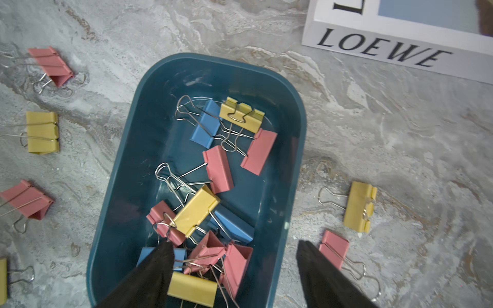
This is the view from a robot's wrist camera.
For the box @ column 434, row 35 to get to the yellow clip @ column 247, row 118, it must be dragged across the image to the left.
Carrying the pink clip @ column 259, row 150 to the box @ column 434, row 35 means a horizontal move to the right in the frame.
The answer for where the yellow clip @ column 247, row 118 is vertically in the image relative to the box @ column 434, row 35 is down.
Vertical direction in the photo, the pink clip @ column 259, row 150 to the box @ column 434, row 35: up.
